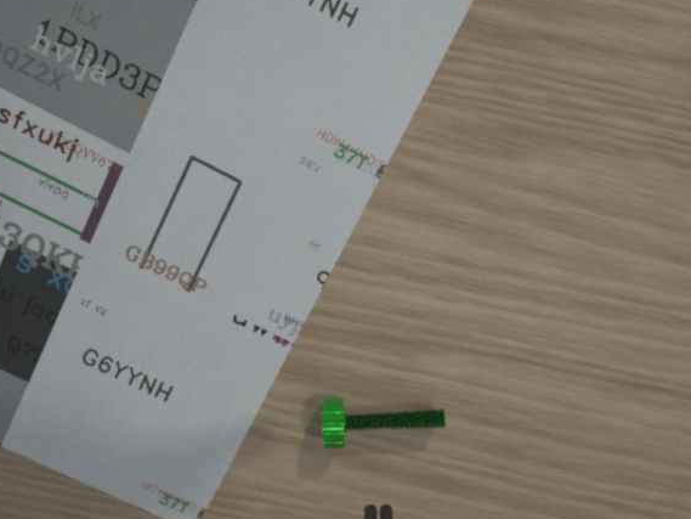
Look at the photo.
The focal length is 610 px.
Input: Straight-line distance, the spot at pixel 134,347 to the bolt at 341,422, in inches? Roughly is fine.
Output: 3 in.
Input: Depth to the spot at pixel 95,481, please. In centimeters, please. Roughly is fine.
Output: 26 cm.
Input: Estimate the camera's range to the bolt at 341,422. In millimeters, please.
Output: 231 mm.
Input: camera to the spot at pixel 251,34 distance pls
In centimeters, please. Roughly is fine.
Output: 22 cm.
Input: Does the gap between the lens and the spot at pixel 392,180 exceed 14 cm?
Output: Yes.
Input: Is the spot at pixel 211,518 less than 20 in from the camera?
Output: Yes.
